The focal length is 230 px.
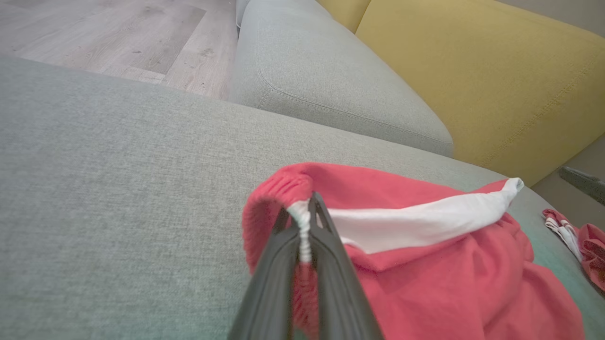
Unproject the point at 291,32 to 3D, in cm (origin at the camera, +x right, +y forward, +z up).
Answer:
(-3.0, 62.6, 40.7)

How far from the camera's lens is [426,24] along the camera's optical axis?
832mm

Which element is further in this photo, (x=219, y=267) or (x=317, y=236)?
(x=219, y=267)

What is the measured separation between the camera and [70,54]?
2.556 ft

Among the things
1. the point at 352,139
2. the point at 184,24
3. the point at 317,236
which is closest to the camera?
the point at 317,236

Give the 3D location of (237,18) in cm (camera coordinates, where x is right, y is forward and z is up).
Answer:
(-40.0, 140.4, 100.4)

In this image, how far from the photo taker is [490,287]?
0.12m

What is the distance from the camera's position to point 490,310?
11.3cm

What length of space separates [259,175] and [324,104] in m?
0.31

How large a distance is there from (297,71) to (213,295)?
44.4 centimetres

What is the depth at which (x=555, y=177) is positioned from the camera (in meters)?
0.66

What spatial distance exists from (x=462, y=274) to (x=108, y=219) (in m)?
0.18

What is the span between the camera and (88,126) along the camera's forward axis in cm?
15.3

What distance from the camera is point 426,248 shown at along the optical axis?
12.9 cm

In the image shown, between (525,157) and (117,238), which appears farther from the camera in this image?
(525,157)

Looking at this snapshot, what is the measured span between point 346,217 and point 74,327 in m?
0.12

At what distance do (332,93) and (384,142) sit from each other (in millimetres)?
182

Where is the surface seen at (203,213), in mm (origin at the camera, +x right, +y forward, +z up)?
(-58, 135, -19)

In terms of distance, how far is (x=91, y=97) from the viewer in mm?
179

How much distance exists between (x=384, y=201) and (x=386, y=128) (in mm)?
408

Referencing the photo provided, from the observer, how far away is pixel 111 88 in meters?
0.20

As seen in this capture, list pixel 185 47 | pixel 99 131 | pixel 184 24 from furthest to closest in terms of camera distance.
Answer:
pixel 184 24 → pixel 185 47 → pixel 99 131

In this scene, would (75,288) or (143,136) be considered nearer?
(75,288)
